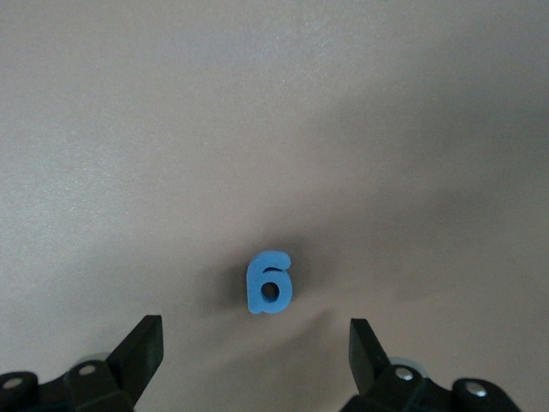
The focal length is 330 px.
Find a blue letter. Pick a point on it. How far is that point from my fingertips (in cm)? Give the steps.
Where the fingertips would meet: at (256, 335), depth ~ 16.4 cm
Blue letter: at (268, 278), depth ~ 17.2 cm
Ahead = object depth - fingertip depth = 17.2 - 16.4 = 0.8 cm
Right of the fingertips ~ 0.6 cm
Down from the fingertips ~ -2.7 cm
Straight-line distance = sqrt(ahead**2 + right**2 + down**2) = sqrt(0.8**2 + 0.6**2 + (-2.7)**2) = 2.9 cm
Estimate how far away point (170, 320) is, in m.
0.183
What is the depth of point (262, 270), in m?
0.171
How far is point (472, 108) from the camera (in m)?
0.168
